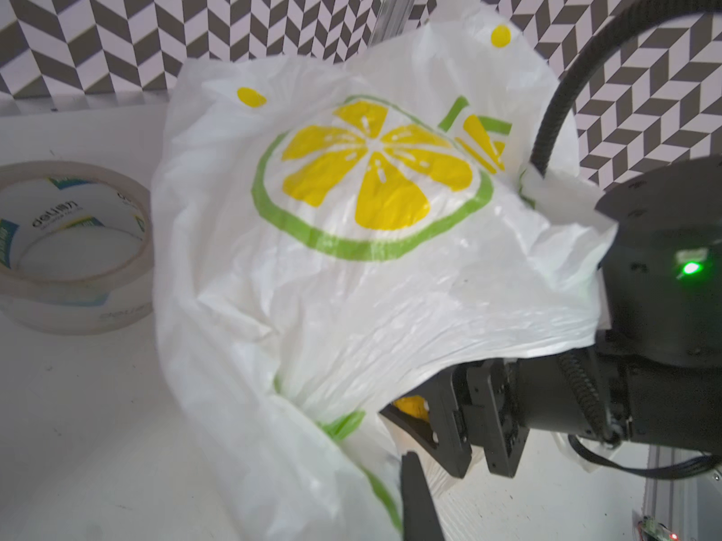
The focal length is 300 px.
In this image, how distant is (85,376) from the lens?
0.213 metres

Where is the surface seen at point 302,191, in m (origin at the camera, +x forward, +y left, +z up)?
(0.075, 0.013, 0.017)

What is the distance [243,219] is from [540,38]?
0.511 meters

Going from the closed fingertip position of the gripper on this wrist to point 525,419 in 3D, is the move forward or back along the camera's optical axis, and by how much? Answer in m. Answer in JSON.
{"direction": "forward", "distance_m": 0.072}

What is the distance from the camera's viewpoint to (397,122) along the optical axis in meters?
0.090

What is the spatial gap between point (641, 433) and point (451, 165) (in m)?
0.158

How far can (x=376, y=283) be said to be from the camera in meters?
0.072

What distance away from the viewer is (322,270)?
0.070m

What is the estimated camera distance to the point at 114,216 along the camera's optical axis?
9.90 inches

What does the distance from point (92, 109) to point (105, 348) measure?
0.230 metres

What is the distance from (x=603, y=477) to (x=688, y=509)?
0.539ft

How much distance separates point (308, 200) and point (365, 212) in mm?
14

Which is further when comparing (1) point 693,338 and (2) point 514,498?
(2) point 514,498

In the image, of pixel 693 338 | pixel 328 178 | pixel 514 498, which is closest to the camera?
pixel 328 178

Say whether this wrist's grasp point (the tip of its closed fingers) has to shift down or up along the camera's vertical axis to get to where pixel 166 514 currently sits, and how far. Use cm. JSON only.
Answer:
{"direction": "down", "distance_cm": 8.6}

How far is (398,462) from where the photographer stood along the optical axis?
7.7 centimetres

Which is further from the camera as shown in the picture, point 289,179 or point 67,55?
point 67,55

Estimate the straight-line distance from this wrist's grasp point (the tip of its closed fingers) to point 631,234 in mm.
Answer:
107

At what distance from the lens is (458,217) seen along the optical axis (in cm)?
7.7

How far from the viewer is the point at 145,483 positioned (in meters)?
0.195

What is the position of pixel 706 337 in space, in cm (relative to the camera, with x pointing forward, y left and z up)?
(9.8, -12.7, -2.2)

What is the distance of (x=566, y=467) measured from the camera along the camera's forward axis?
0.321 metres

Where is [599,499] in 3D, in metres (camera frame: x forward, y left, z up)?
(0.317, -0.283, -0.254)

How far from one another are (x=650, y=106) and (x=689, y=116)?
4.1 centimetres

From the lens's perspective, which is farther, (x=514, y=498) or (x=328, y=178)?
(x=514, y=498)

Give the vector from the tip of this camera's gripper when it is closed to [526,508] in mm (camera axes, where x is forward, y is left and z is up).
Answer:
(188, -160, -170)

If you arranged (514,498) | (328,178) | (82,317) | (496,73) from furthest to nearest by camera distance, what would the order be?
(514,498) > (82,317) > (496,73) > (328,178)
